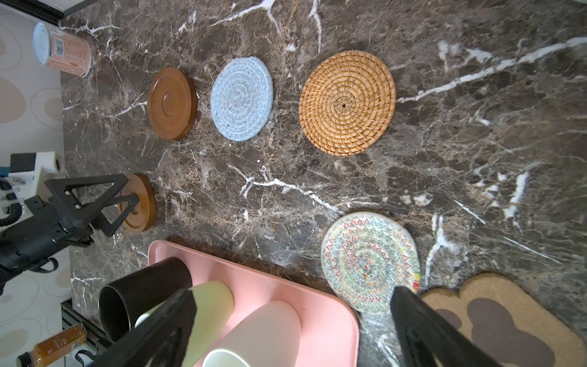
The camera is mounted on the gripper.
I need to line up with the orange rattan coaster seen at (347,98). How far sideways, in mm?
right by 59

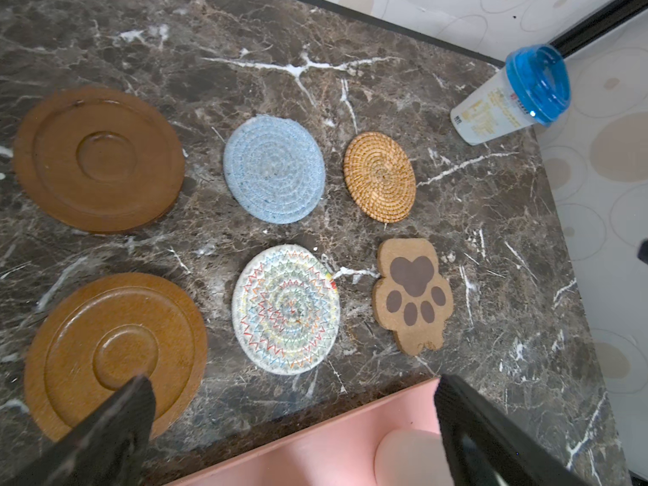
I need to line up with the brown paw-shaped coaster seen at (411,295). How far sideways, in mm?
right by 131

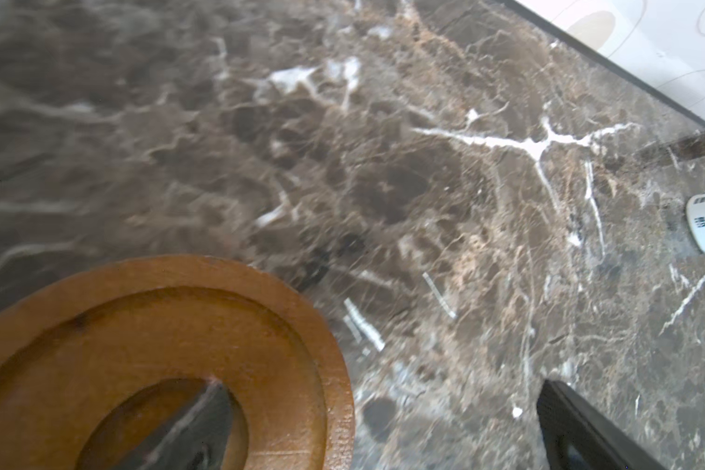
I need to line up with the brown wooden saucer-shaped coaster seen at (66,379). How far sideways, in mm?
left by 78

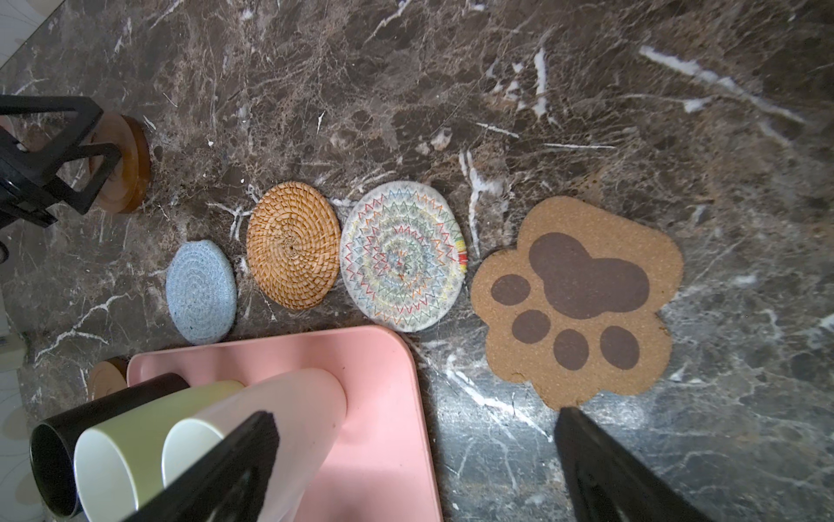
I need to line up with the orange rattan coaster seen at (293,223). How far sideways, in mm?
left by 111

